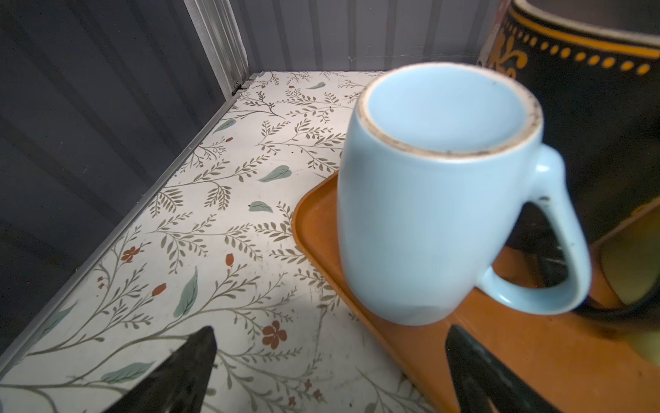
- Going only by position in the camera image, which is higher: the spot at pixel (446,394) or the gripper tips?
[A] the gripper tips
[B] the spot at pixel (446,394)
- [A]
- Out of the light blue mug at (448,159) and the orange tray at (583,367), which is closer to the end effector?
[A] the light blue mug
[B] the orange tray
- [A]
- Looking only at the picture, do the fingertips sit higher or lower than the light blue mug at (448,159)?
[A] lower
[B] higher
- [A]
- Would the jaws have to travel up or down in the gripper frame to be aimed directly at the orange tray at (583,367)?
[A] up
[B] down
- [B]
